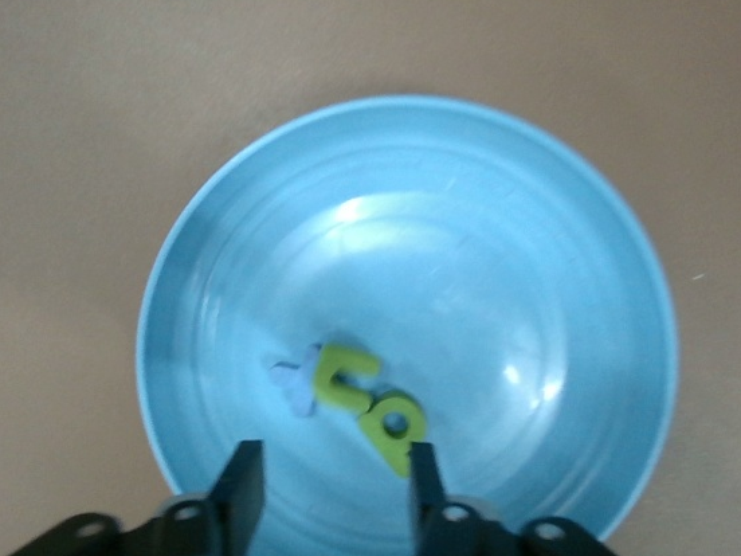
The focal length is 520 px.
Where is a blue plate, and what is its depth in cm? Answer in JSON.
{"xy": [426, 233], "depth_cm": 20.6}
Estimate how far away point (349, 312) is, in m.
0.21
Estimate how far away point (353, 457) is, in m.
0.22
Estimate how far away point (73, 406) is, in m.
0.23
